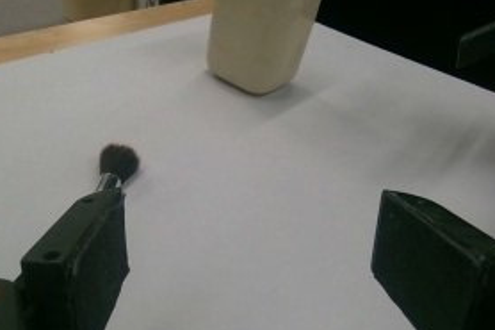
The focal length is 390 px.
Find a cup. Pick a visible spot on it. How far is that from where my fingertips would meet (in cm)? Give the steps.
Where the fingertips would meet: pixel (247, 232), depth ~ 11.2 cm
Cup: pixel (260, 41), depth ~ 35.1 cm
Forward = object depth - fingertip depth = 35.1 - 11.2 = 23.9 cm
Right of the fingertips ~ 3.6 cm
Down from the fingertips ~ -16.0 cm
Total distance = sqrt(forward**2 + right**2 + down**2) = sqrt(23.9**2 + 3.6**2 + (-16.0)**2) = 29.0 cm
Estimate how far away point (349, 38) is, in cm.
56.0
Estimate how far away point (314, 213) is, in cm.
27.8
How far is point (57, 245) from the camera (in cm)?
7.5
